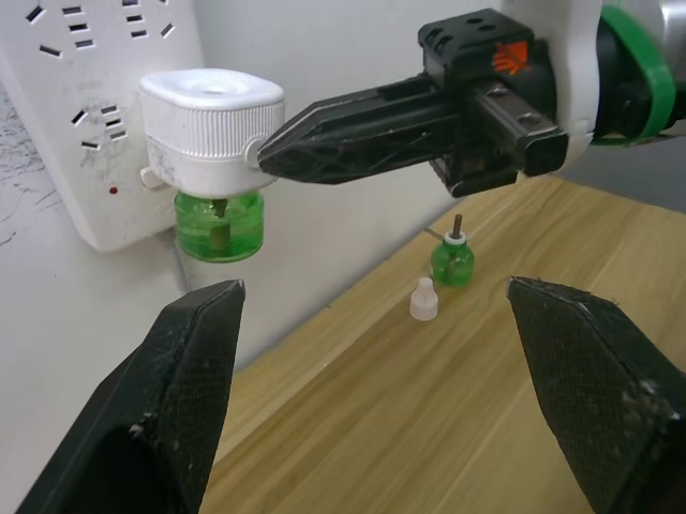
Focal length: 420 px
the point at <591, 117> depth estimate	15 cm.
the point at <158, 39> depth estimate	20 cm.
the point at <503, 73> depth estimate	14 cm.
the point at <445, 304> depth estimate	43 cm.
